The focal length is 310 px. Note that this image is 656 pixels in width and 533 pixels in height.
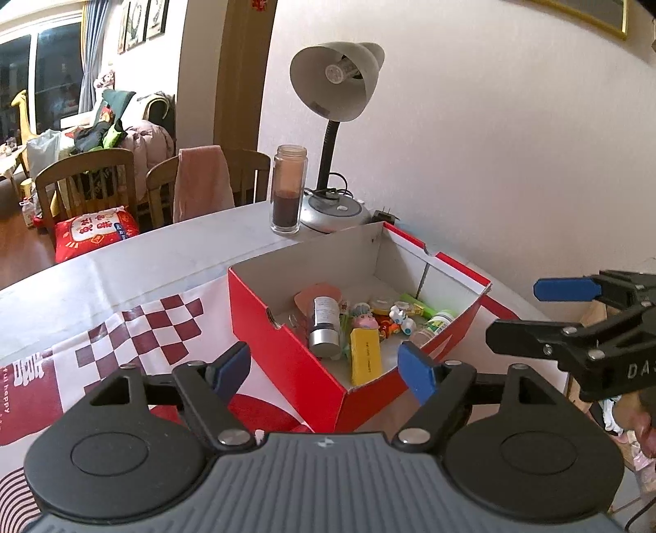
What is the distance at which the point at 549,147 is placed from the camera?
1.558ft

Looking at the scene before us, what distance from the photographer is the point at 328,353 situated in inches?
14.10

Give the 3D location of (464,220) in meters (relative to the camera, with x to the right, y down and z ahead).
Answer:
(0.344, -0.130, 0.691)

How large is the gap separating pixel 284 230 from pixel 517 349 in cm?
53.1

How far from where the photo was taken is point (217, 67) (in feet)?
5.31

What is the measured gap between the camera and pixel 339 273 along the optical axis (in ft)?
1.58

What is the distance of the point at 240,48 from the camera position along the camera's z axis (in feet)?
5.35

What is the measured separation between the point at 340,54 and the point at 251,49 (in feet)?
6.15

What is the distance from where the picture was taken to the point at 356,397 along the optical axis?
0.757 feet

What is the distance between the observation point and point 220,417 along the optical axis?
67 millimetres

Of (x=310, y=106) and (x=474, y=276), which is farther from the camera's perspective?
(x=310, y=106)

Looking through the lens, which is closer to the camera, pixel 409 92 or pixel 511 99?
pixel 511 99

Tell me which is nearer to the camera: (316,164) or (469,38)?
(469,38)

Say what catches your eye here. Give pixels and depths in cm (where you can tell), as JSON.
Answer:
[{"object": "tall glass jar", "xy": [288, 190]}, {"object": "red-and-white checkered cloth", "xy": [135, 328], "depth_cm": 34.9}]

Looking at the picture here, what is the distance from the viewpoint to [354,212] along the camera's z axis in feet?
2.24

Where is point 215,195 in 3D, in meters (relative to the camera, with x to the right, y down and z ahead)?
(-0.370, -0.266, 0.976)

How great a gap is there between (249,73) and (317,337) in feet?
7.10

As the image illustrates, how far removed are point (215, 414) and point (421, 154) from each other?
0.77 metres
